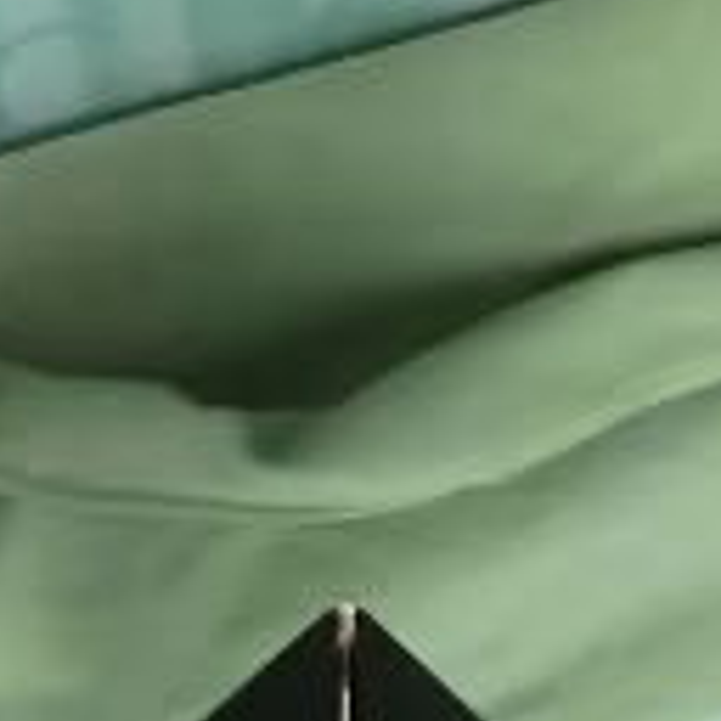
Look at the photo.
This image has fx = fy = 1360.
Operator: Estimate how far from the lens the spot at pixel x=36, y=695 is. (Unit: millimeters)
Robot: 319 mm
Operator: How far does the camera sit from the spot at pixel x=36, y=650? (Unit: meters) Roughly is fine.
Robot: 0.32 m
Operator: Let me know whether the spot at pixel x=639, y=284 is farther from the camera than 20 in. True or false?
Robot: False
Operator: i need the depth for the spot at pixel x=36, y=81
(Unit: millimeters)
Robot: 283 mm
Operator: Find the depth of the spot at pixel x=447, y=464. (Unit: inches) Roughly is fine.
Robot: 13 in
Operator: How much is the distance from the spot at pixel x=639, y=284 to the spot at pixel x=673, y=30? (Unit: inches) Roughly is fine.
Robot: 2 in
